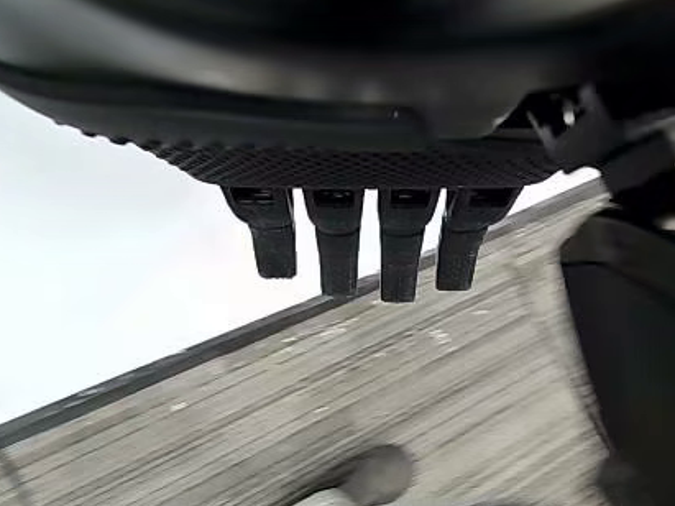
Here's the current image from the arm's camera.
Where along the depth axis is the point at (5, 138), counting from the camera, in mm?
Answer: About 334 millimeters
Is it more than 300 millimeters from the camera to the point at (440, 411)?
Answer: Yes
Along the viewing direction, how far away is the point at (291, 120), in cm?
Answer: About 6.2 centimeters
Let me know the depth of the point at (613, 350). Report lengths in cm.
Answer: About 8.1 centimeters
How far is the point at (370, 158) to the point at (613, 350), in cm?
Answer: About 5.3 centimeters
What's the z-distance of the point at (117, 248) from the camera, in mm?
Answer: About 428 millimeters
